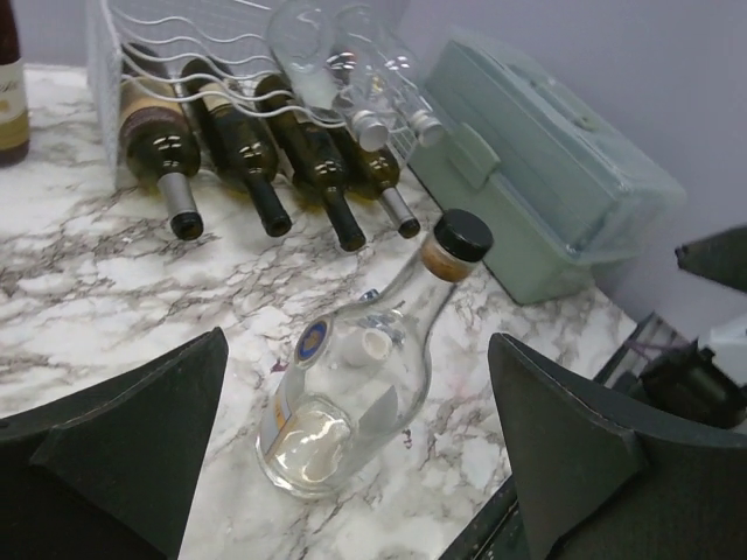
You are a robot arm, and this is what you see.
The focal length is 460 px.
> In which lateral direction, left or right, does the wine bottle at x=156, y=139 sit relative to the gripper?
left
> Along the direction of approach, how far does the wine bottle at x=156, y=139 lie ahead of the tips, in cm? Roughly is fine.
32
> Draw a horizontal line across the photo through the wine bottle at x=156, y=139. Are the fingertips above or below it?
below
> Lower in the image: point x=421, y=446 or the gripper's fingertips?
point x=421, y=446
